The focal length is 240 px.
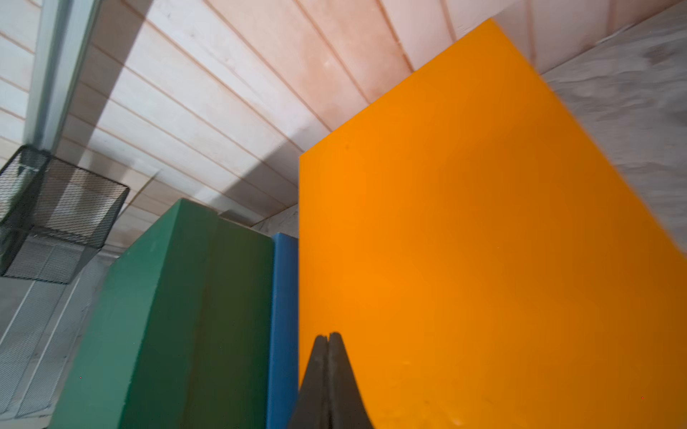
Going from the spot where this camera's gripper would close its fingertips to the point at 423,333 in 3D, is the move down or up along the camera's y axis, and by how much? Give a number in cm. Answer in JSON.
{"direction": "down", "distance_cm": 2.8}

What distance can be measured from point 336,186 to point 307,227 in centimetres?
5.7

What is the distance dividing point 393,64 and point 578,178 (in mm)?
232

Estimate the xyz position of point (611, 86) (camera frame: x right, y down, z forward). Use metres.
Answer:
(0.279, -0.115, 0.238)

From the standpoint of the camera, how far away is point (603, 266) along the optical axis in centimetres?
12.3

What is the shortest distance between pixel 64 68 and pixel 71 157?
247 millimetres

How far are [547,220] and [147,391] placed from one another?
287 millimetres

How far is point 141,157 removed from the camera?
0.432 m

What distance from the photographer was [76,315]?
601 mm

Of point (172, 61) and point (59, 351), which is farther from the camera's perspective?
point (59, 351)

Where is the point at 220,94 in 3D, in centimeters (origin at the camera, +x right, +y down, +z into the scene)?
(-15.5, -15.3, 33.8)

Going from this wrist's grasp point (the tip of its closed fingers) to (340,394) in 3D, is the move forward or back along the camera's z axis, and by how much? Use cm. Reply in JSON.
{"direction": "back", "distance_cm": 3.1}

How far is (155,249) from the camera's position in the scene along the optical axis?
23.6 cm

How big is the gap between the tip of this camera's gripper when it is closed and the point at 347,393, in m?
0.031

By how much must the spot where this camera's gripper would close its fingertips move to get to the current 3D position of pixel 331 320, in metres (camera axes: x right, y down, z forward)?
(0.000, 0.042, 0.123)

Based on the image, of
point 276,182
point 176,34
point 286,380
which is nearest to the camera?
point 286,380

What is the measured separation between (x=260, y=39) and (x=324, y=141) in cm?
13.0

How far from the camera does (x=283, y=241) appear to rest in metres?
0.307

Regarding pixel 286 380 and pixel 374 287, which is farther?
pixel 286 380

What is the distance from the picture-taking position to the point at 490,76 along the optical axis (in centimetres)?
19.5

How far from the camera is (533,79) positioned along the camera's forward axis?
173 mm

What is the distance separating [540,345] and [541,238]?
55 millimetres

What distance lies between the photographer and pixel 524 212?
151 mm

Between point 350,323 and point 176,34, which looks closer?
point 350,323

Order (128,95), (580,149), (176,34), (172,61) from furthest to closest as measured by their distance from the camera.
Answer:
1. (128,95)
2. (172,61)
3. (176,34)
4. (580,149)

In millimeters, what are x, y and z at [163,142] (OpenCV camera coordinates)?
(-282, -110, 406)

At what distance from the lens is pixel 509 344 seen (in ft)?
0.449
